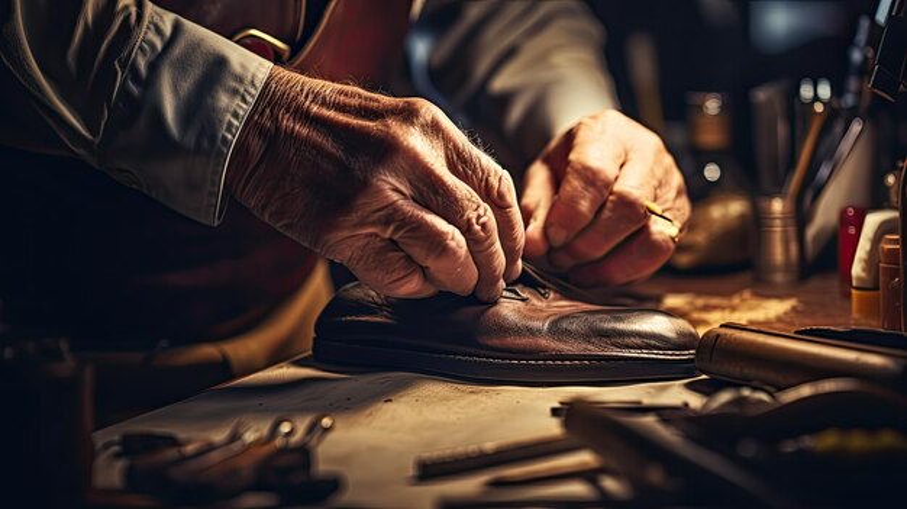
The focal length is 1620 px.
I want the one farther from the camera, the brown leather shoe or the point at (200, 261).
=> point at (200, 261)
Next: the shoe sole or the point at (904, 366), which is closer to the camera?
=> point at (904, 366)
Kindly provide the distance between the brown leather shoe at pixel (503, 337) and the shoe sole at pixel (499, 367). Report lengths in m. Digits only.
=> 0.021
